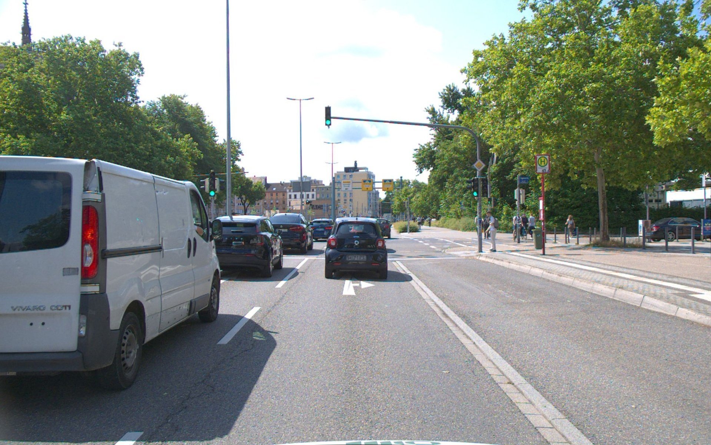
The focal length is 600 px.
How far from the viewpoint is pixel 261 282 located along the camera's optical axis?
1390cm

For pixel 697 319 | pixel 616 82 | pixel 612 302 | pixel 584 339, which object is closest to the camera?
pixel 584 339

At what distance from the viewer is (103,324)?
183 inches

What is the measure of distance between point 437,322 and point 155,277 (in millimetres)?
4339

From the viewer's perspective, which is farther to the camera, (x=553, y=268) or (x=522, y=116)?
(x=522, y=116)

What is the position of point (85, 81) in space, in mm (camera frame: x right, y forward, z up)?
(-21941, 48781, 10896)

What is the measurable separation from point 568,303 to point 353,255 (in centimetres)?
623

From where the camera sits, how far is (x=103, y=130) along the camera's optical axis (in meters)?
50.5

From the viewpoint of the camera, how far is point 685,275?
1179 cm

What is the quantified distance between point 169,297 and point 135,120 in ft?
164

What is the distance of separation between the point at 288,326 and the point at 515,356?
3179 millimetres

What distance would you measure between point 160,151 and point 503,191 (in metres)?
33.0

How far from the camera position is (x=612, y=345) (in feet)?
22.2

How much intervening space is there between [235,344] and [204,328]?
1197 millimetres

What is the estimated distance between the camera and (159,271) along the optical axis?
19.9 ft

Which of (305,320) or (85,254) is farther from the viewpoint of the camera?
(305,320)

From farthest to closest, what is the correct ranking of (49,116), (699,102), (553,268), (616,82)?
(49,116) > (616,82) > (553,268) > (699,102)

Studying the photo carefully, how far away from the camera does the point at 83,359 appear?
4.45 m

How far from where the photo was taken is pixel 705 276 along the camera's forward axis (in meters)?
11.5

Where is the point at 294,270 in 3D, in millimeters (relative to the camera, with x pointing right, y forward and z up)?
(-1731, 17125, -1301)

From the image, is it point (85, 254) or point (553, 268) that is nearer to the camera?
point (85, 254)

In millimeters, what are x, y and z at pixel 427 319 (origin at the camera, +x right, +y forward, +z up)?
(1075, 8927, -1373)

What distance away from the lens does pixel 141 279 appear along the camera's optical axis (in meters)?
5.56
